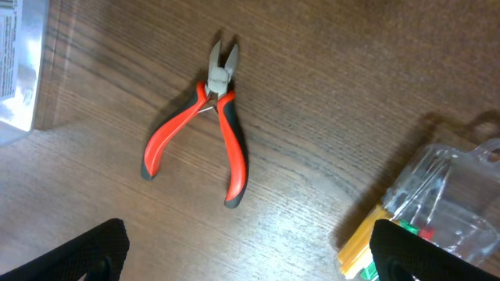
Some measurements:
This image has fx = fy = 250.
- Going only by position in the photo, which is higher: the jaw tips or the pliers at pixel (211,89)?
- The pliers at pixel (211,89) is higher in the photo.
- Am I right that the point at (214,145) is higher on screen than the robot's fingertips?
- Yes.
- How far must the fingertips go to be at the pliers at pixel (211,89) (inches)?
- My estimate: 3.6 inches.
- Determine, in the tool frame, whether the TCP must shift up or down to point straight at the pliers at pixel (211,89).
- Shift up.
